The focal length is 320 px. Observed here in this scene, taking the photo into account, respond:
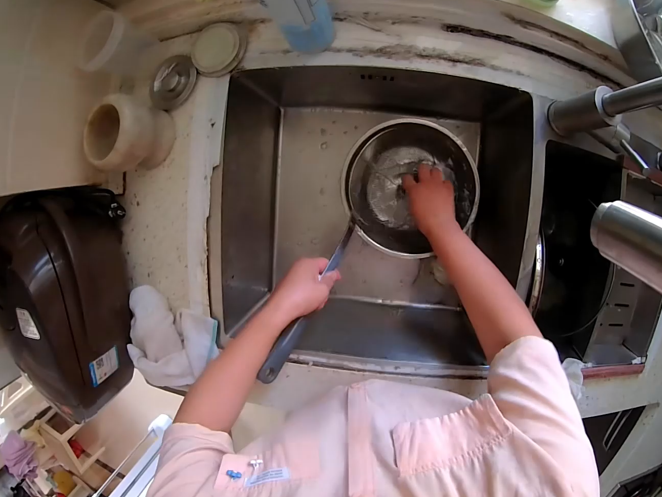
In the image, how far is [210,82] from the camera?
369mm

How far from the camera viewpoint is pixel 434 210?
449mm

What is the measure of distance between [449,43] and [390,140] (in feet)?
0.75

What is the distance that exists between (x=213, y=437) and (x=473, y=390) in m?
0.36

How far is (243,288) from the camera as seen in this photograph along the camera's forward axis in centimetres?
50.8

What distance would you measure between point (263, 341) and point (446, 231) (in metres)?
0.28

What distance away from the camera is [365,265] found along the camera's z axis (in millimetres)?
620

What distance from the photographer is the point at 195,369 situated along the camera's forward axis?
0.42 meters

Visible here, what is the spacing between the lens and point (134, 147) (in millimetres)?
311

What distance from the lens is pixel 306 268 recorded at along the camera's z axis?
1.342 feet

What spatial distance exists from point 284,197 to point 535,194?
440 millimetres

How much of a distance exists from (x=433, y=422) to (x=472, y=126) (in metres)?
0.52

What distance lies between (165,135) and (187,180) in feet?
0.24

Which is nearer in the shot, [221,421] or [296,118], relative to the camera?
[221,421]

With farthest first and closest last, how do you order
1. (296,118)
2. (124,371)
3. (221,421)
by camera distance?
(296,118), (124,371), (221,421)

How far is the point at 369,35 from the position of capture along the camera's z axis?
1.089 ft

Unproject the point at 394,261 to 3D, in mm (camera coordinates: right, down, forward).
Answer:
(126, 25, 610)

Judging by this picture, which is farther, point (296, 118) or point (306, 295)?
point (296, 118)

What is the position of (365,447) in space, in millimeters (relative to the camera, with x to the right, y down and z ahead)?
(34, 190, 257)

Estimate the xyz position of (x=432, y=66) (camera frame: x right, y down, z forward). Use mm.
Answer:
(128, -230, 332)

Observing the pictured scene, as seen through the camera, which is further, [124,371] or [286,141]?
[286,141]

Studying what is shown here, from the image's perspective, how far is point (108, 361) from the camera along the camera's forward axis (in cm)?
35.1

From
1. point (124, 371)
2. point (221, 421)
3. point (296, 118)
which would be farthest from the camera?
point (296, 118)
